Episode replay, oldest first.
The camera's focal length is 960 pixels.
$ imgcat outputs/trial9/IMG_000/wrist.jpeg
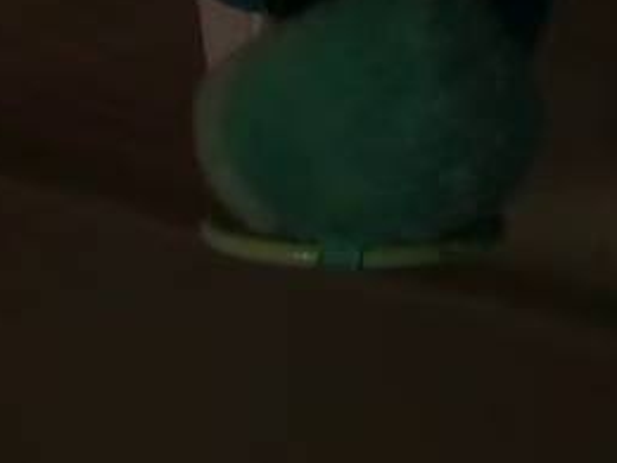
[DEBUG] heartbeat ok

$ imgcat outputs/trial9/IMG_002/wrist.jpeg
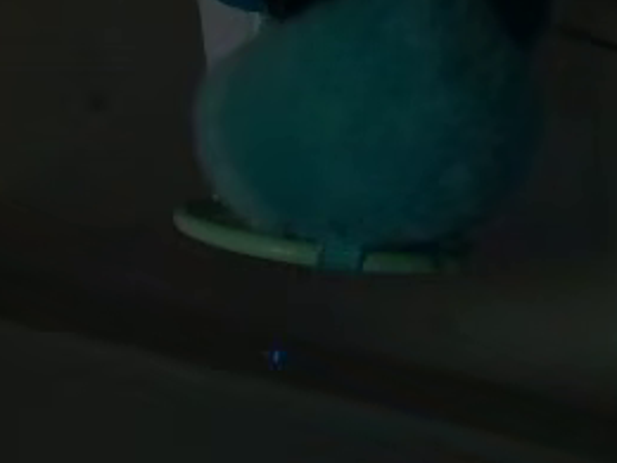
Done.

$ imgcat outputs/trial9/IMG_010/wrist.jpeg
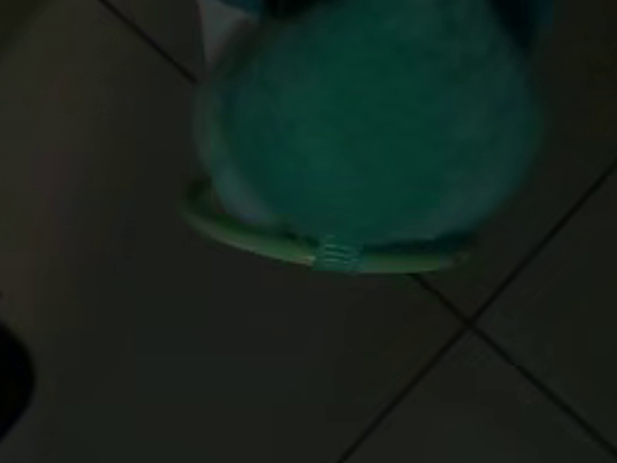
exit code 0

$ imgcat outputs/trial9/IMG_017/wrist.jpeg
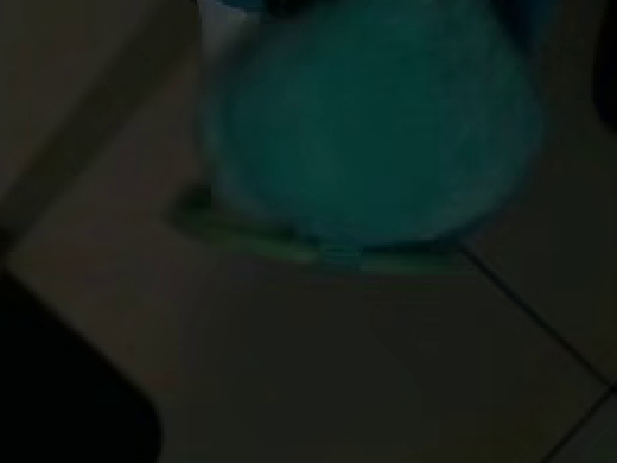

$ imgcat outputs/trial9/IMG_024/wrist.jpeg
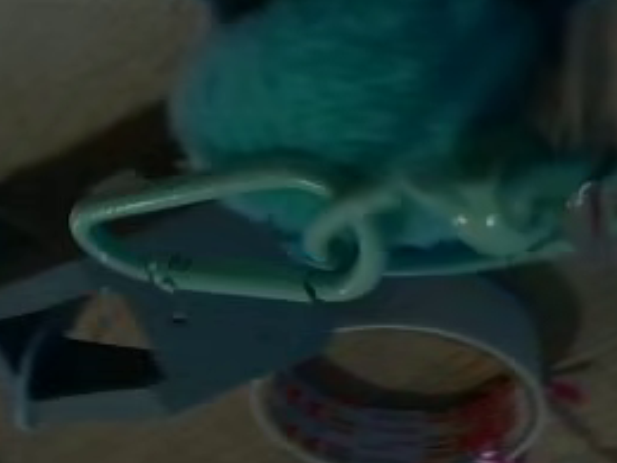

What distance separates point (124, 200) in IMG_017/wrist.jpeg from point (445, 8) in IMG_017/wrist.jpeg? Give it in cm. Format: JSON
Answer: {"result_cm": 59.6}
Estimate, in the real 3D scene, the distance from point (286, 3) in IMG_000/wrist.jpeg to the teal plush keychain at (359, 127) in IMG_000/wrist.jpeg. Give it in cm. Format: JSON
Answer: {"result_cm": 1.3}
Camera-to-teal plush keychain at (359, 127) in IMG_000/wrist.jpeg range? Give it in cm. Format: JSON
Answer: {"result_cm": 8.7}
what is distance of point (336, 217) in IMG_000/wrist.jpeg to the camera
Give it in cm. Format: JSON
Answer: {"result_cm": 9.3}
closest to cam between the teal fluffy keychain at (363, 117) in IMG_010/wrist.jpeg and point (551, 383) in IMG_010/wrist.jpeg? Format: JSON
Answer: {"result": "teal fluffy keychain at (363, 117) in IMG_010/wrist.jpeg"}
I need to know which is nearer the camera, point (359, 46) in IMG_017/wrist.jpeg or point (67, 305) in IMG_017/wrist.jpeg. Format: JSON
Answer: {"result": "point (359, 46) in IMG_017/wrist.jpeg"}
